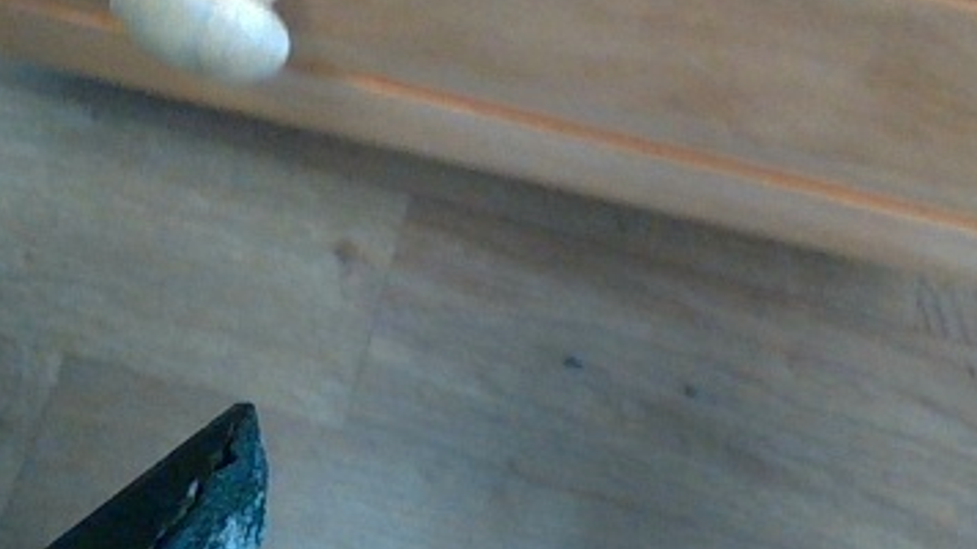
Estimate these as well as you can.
To point the jaws dead-on at the round knob at (196, 9), how much should they move horizontally and vertically in the tool frame? left 6.7 cm, up 1.4 cm
would 10 cm of forward travel leave the gripper short of the round knob at (196, 9) no
